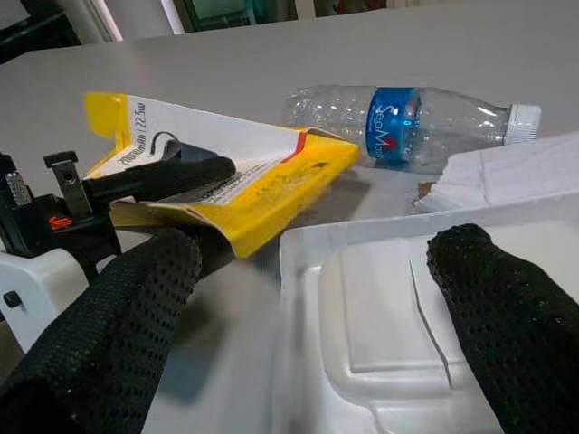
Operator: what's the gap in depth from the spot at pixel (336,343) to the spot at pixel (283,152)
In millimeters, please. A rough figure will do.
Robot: Around 63 mm
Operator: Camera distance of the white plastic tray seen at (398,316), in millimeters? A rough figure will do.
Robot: Around 129 mm
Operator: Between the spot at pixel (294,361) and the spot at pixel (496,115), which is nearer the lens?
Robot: The spot at pixel (294,361)
